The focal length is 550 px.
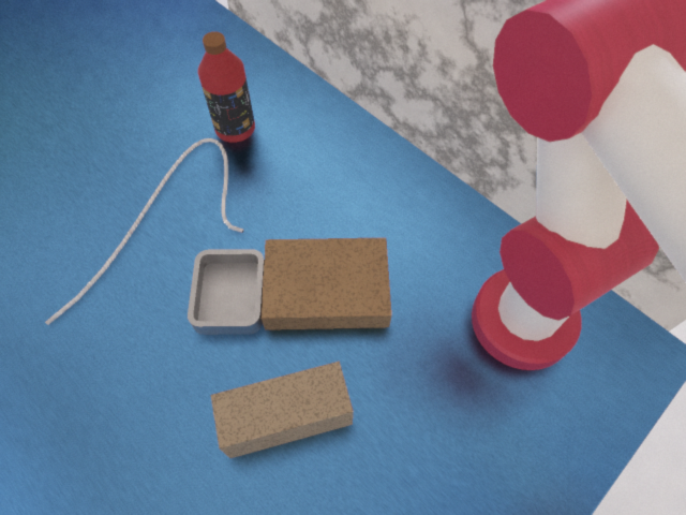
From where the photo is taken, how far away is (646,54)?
1.272 ft

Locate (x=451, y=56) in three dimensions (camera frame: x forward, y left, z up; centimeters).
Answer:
(103.3, -20.3, 37.5)

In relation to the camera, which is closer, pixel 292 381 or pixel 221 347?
pixel 292 381

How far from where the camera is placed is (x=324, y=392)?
62.1 centimetres

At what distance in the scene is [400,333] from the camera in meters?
0.728

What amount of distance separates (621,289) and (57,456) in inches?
39.97

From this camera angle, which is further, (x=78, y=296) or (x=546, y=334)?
(x=78, y=296)

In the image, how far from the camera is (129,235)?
792 millimetres

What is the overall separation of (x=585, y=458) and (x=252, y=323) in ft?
1.420

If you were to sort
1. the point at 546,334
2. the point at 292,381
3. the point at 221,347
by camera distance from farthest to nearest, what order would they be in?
the point at 221,347
the point at 546,334
the point at 292,381

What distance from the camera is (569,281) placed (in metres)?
0.505

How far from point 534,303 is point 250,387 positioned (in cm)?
32.3

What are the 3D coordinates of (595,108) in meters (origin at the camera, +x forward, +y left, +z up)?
(0.395, -0.180, 0.106)

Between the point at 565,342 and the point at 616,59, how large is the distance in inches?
15.65

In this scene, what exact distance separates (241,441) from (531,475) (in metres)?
0.336

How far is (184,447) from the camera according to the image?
2.158 ft

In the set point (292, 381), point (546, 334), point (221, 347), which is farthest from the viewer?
point (221, 347)

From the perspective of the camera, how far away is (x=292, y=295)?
707 millimetres

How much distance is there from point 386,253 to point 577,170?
0.314 meters

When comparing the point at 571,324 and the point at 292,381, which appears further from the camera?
the point at 571,324

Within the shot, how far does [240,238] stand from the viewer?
2.611 ft

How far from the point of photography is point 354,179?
84.6 centimetres

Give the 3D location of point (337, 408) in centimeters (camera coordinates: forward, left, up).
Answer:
(61.3, 0.7, -16.7)
